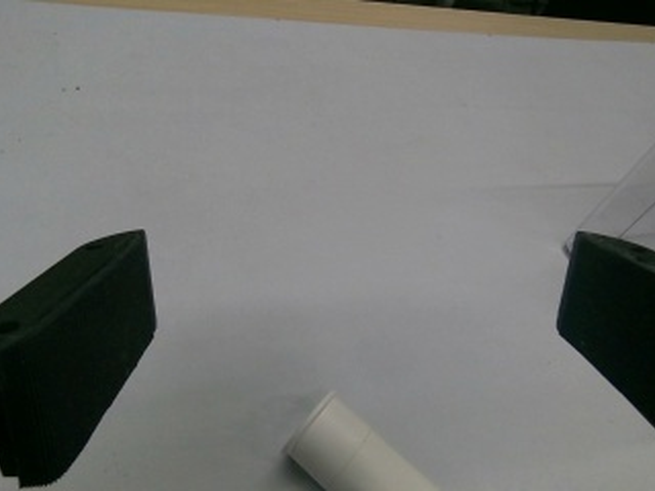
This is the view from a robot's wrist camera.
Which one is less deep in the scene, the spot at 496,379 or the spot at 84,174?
the spot at 496,379
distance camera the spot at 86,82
approx. 266 millimeters
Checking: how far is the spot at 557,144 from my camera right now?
approx. 317 millimeters
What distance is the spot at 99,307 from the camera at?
approx. 74 millimeters
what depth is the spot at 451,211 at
approx. 252 millimeters
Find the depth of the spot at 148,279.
approx. 91 millimeters
